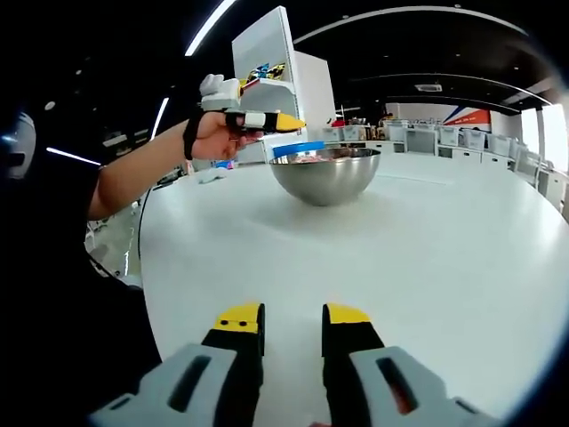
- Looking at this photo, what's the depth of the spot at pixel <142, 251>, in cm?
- Somewhere near 26.4 cm.
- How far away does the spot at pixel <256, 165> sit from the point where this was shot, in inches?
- Maybe 43.0 in.
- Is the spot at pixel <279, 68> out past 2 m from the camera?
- no
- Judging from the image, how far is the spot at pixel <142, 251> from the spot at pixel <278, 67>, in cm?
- I'd say 135.3 cm.
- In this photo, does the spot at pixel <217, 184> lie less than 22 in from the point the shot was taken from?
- no
